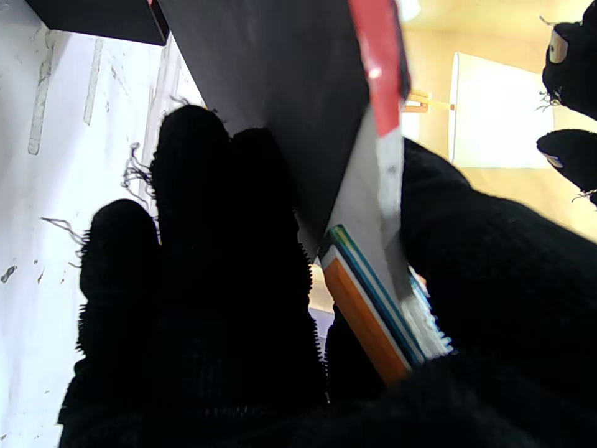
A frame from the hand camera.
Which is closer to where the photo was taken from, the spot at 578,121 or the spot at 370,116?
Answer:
The spot at 370,116
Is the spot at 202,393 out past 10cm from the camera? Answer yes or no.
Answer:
No
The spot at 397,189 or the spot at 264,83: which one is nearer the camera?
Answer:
The spot at 397,189
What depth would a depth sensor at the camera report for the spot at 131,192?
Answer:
33.3cm
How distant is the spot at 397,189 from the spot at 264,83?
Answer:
4.8cm
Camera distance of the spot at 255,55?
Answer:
9.1cm
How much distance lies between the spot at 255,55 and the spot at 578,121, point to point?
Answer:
68.4cm
